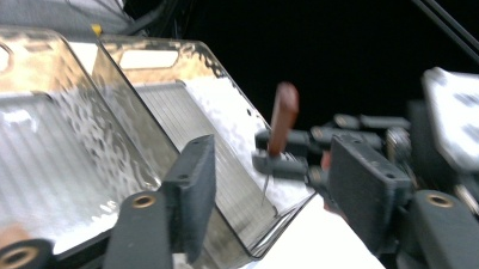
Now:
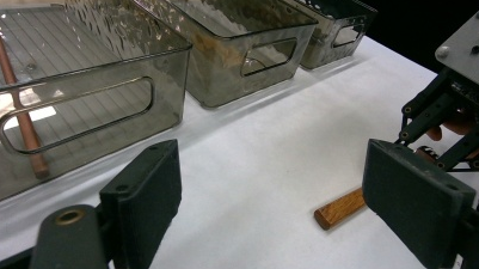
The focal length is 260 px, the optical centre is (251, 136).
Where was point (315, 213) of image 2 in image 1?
out of view
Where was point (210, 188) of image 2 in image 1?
out of view
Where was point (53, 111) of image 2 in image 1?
out of view
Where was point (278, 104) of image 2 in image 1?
out of view
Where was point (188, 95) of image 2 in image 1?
out of view
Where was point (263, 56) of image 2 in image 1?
out of view
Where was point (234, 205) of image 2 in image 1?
out of view
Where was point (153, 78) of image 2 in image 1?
out of view
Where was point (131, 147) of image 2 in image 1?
out of view
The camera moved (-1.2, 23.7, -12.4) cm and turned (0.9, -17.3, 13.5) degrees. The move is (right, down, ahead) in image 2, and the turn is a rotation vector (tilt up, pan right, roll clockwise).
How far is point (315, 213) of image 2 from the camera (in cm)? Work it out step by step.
Same point in image 1: out of view, so can't triangulate
Depth: about 19.6 cm
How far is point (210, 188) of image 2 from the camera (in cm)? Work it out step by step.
Same point in image 1: out of view, so can't triangulate
Depth: about 19.7 cm
